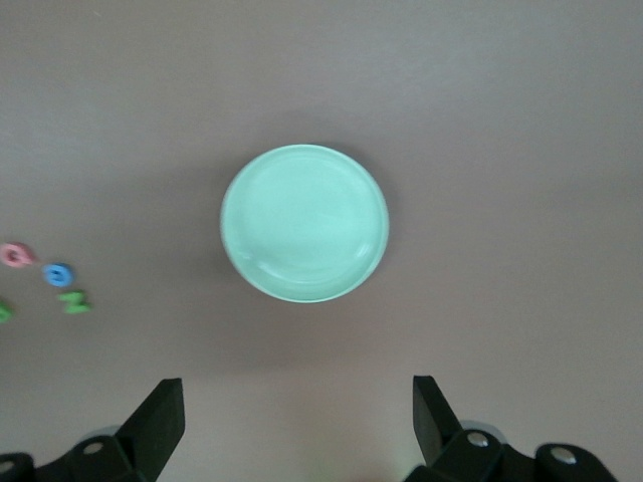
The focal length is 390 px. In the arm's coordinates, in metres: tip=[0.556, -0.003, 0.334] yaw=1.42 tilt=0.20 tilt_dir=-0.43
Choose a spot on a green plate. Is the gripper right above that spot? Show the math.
Green plate: at (304, 216)
Going straight down, the gripper lands at: (327, 208)
Gap right in the picture ≈ -0.028 m
Gap up in the picture ≈ -0.009 m
Picture right, in the arm's axes = (cos(yaw), sin(yaw)) = (cos(1.42), sin(1.42)) = (0.150, 0.989)
Picture up, in the arm's axes = (-sin(yaw), cos(yaw)) = (-0.989, 0.150)
Move = gap right * picture right + gap up * picture up = -0.028 * (0.150, 0.989) + (-0.009) * (-0.989, 0.150) = (0.005, -0.029) m
New position = tip + move = (0.556, -0.003) + (0.005, -0.029) = (0.561, -0.032) m
Distance to move = sqrt(0.005^2 + (-0.029)^2) = 0.029 m
Lined up (within 0.02 m)? 0.029 >= 0.02, so no
